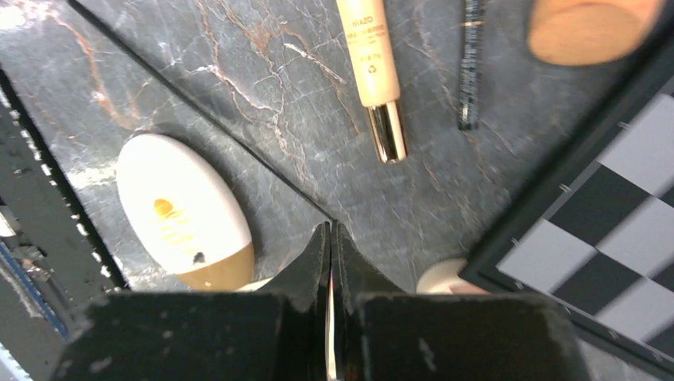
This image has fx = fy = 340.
The camera is separated from the spot at (578, 90) by 16.5 centimeters.
Comparing the spot at (304, 286) and the spot at (412, 198), the more distant object is the spot at (412, 198).
From the look of it, the spot at (269, 63) is 16.8 centimeters from the camera.
From the camera's viewpoint, the closer of the spot at (644, 19) and the spot at (647, 240) is the spot at (644, 19).
The distance from the camera to the spot at (389, 204) comes out to 19.7 centimeters.
